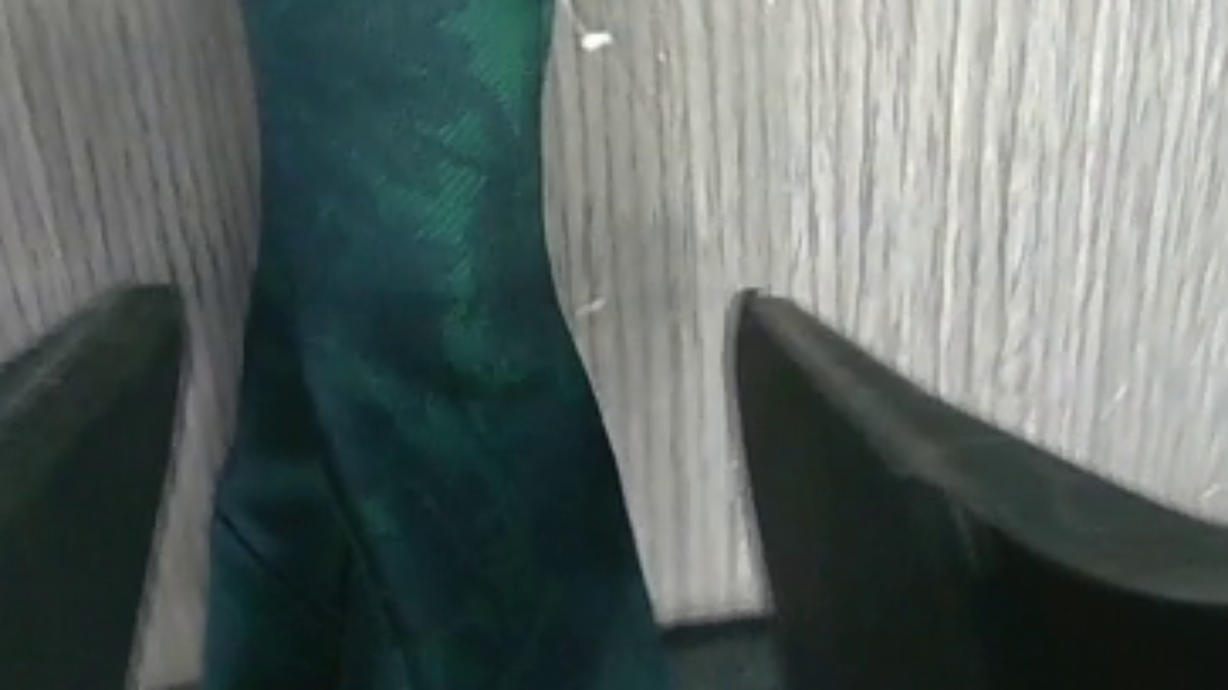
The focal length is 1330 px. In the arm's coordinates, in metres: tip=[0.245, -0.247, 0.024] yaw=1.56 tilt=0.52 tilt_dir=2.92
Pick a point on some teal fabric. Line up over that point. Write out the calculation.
Teal fabric: at (431, 674)
Going straight down, the gripper lands at: (453, 318)
Gap right in the picture ≈ -0.005 m
Gap up in the picture ≈ -0.028 m
Picture right, in the arm's axes = (cos(yaw), sin(yaw)) = (cos(1.56), sin(1.56)) = (0.011, 1.000)
Picture up, in the arm's axes = (-sin(yaw), cos(yaw)) = (-1.000, 0.011)
Move = gap right × picture right + gap up × picture up = -0.005 × (0.011, 1.000) + (-0.028) × (-1.000, 0.011) = (0.028, -0.005) m
New position = tip + move = (0.245, -0.247) + (0.028, -0.005) = (0.273, -0.252) m
Distance to move = √(0.028² + (-0.005)²) = 0.028 m
Lined up to begin with (within 0.02 m)? 0.028 ≥ 0.02, so no
